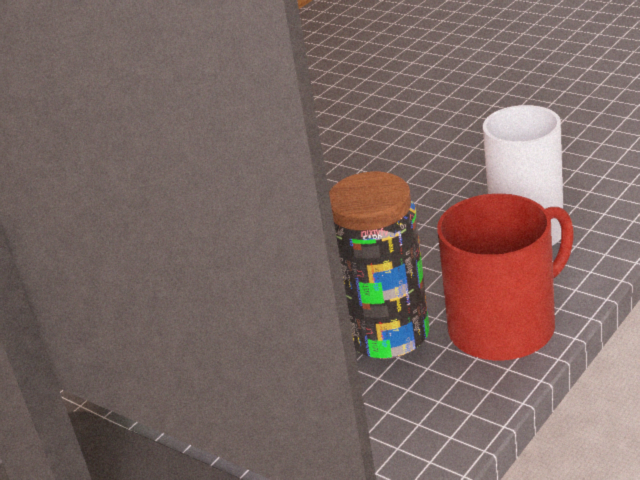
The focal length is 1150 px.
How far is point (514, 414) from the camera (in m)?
0.86
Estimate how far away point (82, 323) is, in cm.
65.6
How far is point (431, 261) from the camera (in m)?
1.03
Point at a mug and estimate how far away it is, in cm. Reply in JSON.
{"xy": [525, 159], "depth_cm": 96.7}
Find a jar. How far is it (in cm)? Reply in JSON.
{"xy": [380, 263], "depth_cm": 86.9}
